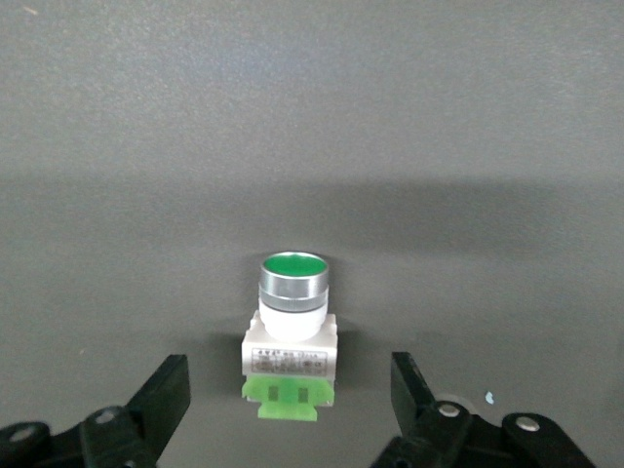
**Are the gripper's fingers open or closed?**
The gripper's fingers are open, with a wide gap between them.

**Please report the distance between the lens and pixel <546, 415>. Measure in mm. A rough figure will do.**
182 millimetres

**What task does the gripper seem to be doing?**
Reaching to pick up a push button

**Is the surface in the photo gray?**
Yes, it is gray.

